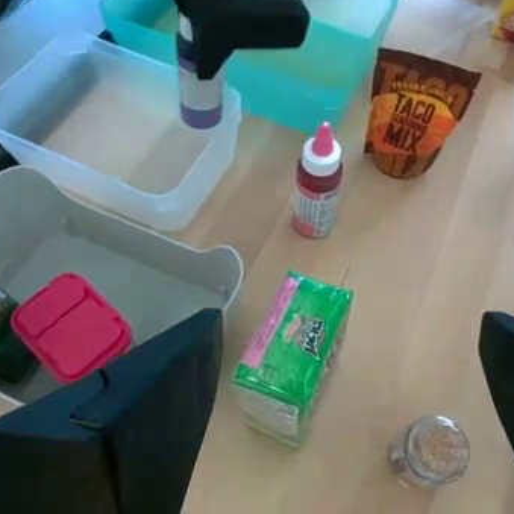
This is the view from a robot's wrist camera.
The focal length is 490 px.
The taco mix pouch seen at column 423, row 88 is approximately 6.9 centimetres in width.
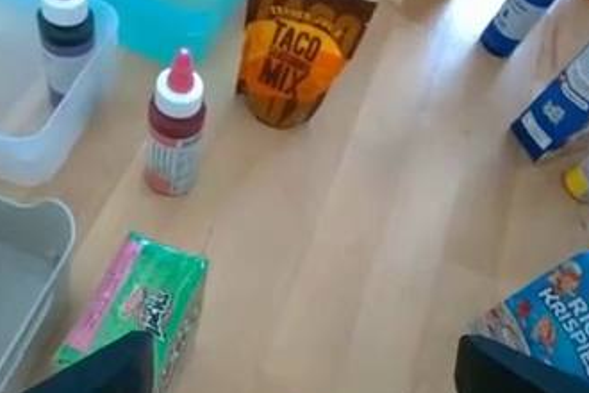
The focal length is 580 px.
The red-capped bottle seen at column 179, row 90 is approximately 3.2 centimetres in width.
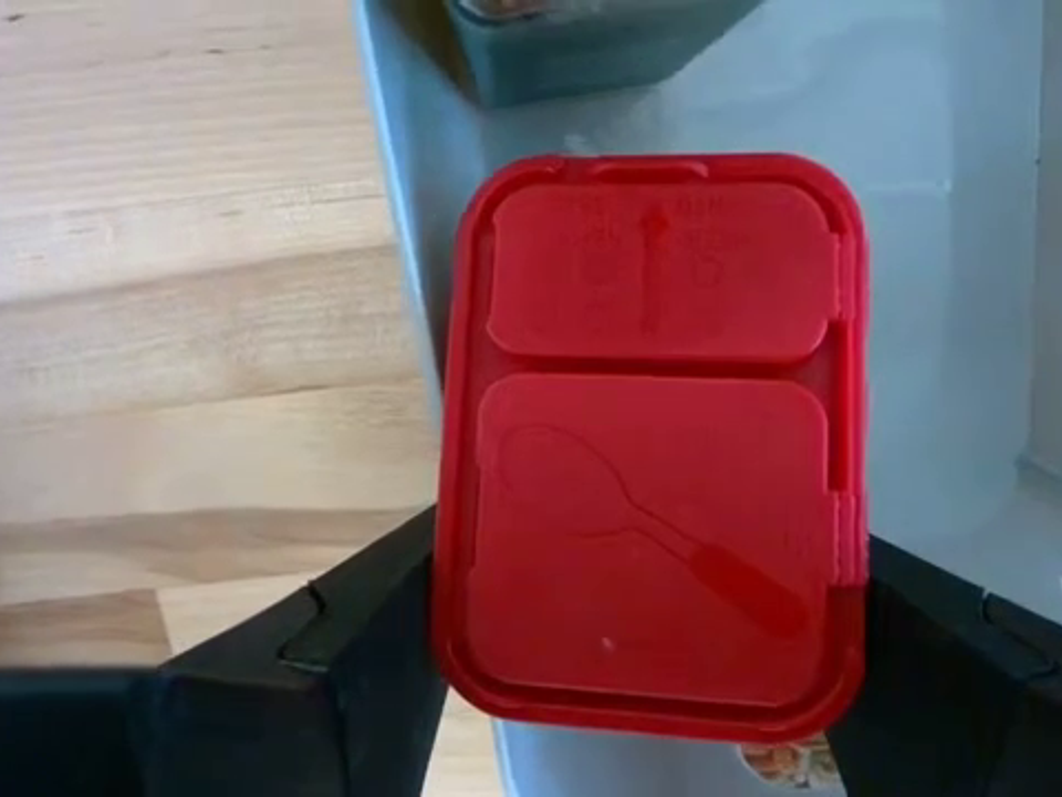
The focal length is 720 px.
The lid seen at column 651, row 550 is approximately 4.5 centimetres in width.
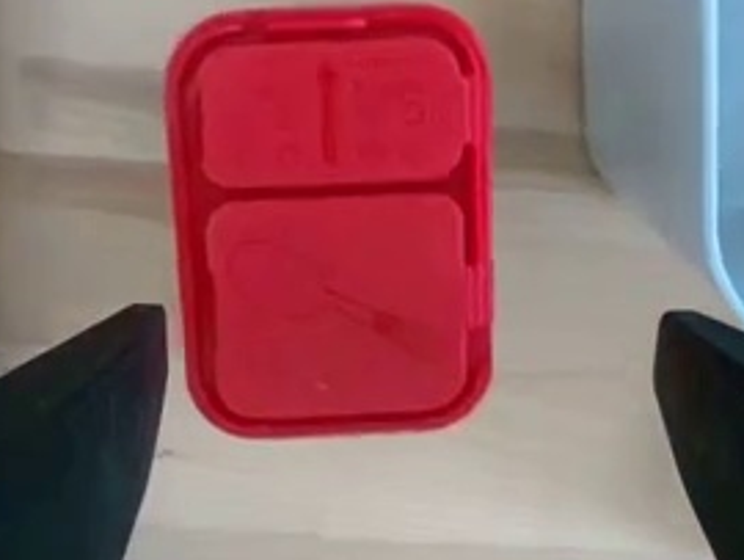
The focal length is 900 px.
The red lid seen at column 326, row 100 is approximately 4.7 centimetres in width.
